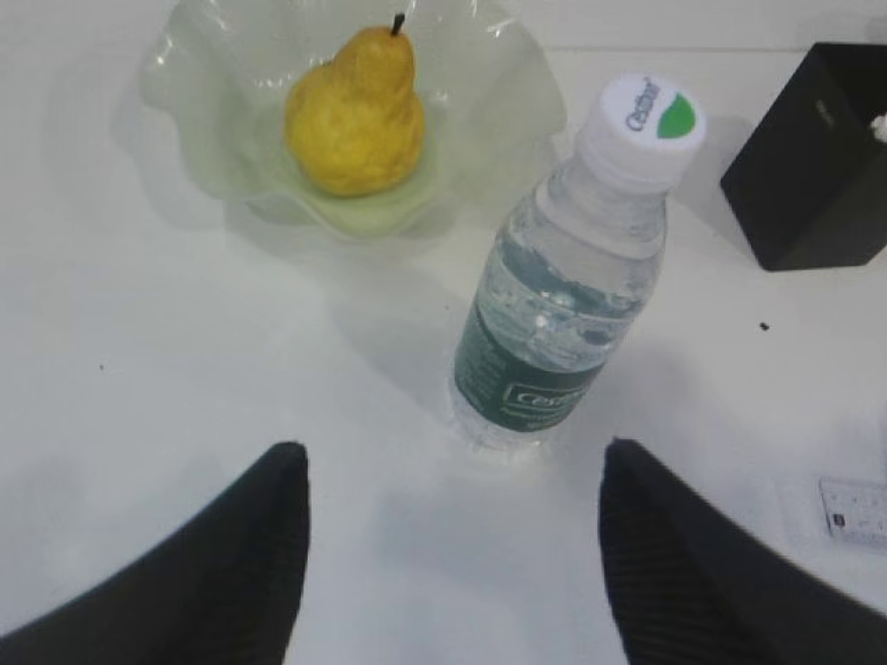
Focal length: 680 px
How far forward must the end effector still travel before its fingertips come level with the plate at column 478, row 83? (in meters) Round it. 0.35
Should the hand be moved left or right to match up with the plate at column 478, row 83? right
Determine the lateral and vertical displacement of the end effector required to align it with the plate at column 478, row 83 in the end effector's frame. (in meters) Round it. 0.02 to the right; 0.05 up
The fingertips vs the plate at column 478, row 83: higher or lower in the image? lower
